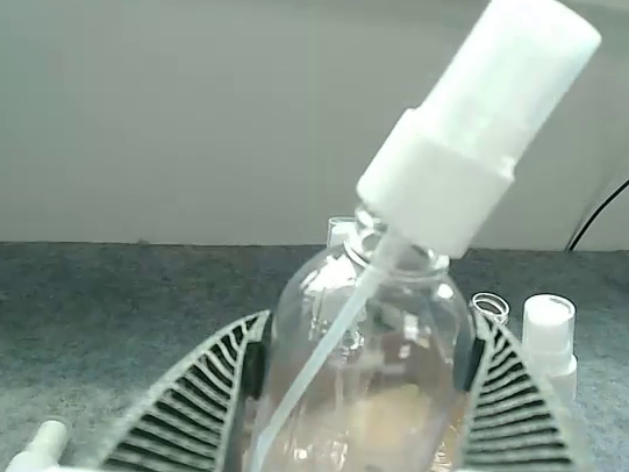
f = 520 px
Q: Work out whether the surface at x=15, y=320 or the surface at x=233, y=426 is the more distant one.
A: The surface at x=15, y=320
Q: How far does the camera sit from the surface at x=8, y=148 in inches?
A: Approx. 15.9 inches
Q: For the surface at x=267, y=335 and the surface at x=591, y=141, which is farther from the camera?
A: The surface at x=591, y=141
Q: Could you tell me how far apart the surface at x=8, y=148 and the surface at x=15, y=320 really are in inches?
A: Approx. 5.2 inches
